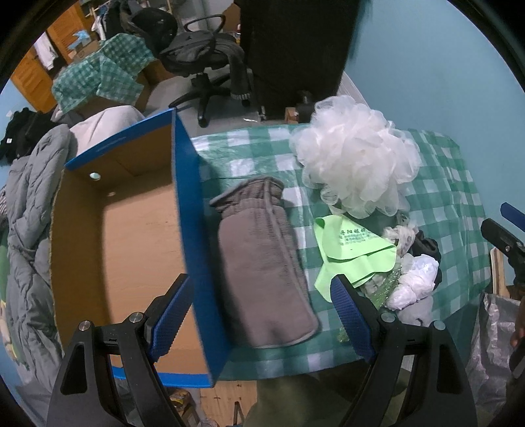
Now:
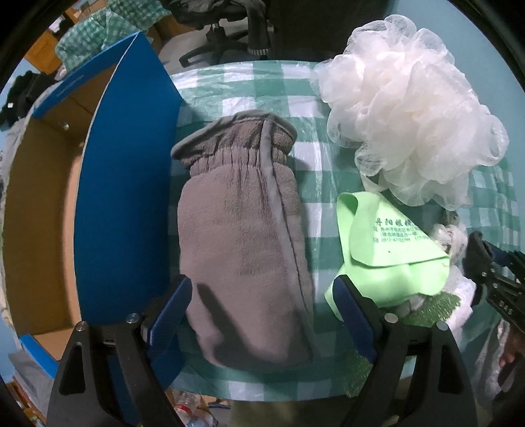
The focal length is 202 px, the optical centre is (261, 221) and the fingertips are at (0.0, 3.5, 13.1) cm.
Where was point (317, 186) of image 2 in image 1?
[300, 216]
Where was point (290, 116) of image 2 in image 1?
[278, 170]
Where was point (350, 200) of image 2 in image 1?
[320, 221]
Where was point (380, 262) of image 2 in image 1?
[346, 256]
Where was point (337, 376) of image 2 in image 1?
[336, 347]
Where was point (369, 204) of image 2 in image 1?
[333, 222]
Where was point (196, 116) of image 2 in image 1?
[212, 173]
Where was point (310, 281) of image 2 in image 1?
[303, 276]
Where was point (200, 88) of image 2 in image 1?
[212, 151]
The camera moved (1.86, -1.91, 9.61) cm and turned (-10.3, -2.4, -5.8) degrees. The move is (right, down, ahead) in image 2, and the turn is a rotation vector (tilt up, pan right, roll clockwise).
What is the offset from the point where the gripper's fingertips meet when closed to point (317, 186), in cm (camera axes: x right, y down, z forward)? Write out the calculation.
Same point in image 1: (300, 216)
Lens distortion: small
Corrected for the turn = (300, 216) rotated by (10.3, 2.4, 5.8) degrees = (312, 184)
Disparity in x = 312 - 317 = -5 px, too small to triangulate
Estimated depth: about 17.4 cm
Right of the camera: about 5.0 cm
Down from the camera: about -3.1 cm
From the fingertips = (right, down, depth) - fingertips = (5.0, -3.1, 17.4) - (0.0, 3.5, 13.1) = (5.0, -6.6, 4.3) cm
Between the fingers? no
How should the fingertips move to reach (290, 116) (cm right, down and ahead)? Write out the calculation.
Same point in image 1: (278, 170)
Lens distortion: too large to triangulate
Estimated depth: about 18.3 cm
Right of the camera: about 2.9 cm
Down from the camera: about -10.6 cm
From the fingertips = (right, down, depth) - fingertips = (2.9, -10.6, 18.3) - (0.0, 3.5, 13.1) = (2.9, -14.1, 5.2) cm
Between the fingers? no
